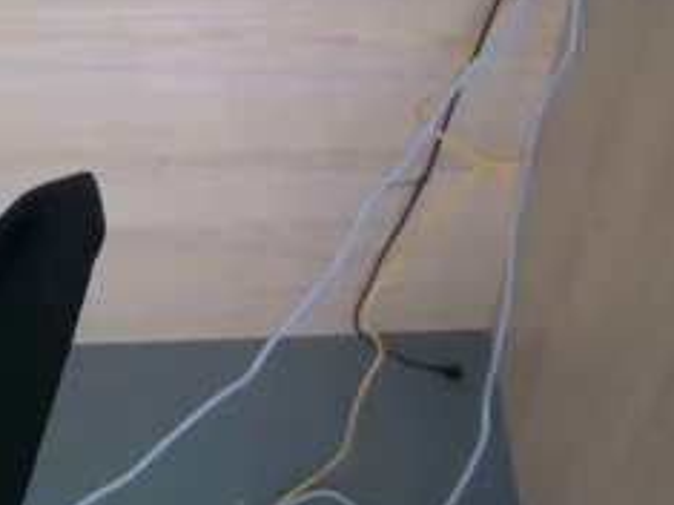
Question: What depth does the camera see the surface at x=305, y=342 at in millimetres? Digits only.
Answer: 1158

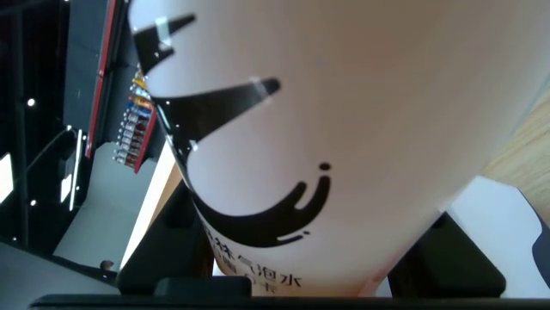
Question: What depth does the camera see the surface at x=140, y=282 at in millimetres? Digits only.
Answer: 67

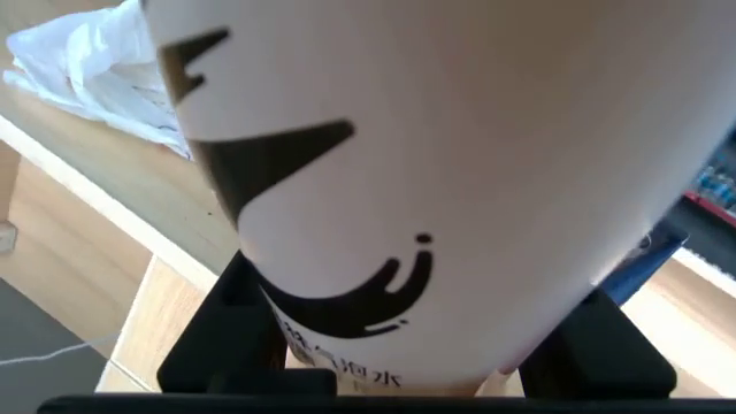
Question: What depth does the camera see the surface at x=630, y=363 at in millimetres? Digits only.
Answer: 67

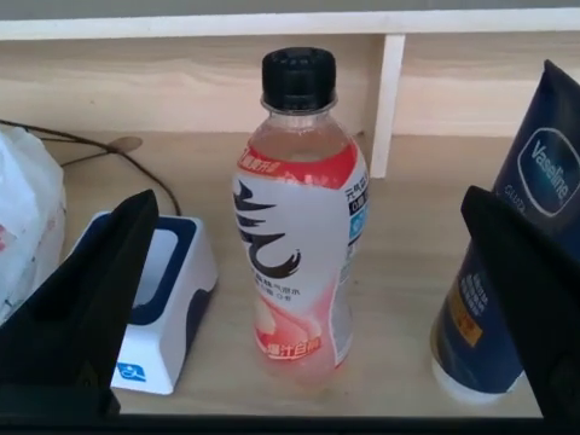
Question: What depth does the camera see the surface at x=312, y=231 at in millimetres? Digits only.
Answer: 173

